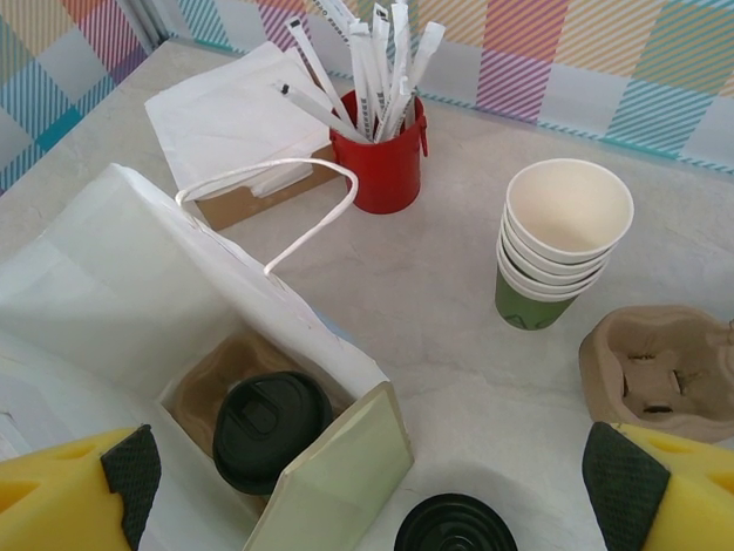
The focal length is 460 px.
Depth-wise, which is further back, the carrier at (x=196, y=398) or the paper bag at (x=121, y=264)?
carrier
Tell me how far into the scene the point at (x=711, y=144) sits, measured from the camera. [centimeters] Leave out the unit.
54.4
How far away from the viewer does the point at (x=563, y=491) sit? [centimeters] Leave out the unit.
39.4
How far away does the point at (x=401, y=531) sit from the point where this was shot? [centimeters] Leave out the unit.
34.7
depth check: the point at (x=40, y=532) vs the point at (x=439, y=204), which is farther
point at (x=439, y=204)
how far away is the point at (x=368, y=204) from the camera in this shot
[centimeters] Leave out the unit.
55.2
